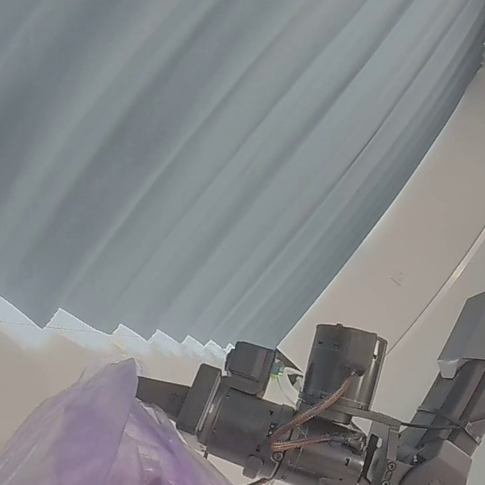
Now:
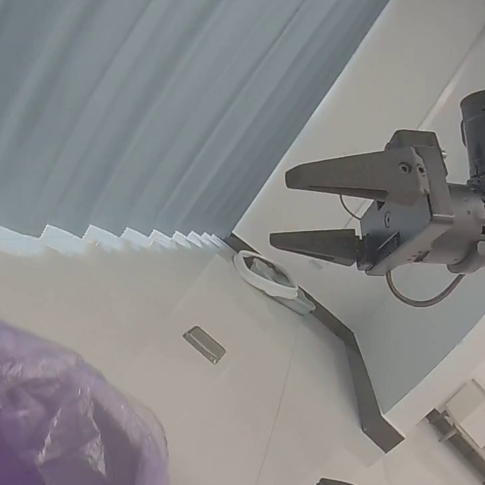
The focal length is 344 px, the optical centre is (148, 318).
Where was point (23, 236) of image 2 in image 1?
[96, 331]
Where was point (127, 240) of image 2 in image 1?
[184, 346]
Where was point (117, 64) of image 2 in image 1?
[216, 184]
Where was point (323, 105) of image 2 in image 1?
[375, 233]
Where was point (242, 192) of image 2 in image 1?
[292, 311]
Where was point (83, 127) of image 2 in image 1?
[175, 238]
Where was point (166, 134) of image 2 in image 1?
[242, 253]
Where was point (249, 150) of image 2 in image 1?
[307, 272]
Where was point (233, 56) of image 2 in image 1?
[310, 185]
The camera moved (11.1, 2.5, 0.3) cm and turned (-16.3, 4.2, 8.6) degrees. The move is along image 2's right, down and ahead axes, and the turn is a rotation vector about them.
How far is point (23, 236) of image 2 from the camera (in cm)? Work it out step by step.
Same point in image 1: (96, 331)
Lens distortion: too large to triangulate
Depth by eye ≈ 88.7 cm
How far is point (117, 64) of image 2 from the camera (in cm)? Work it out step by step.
Same point in image 1: (216, 184)
Lens distortion: too large to triangulate
Depth by eye ≈ 63.9 cm
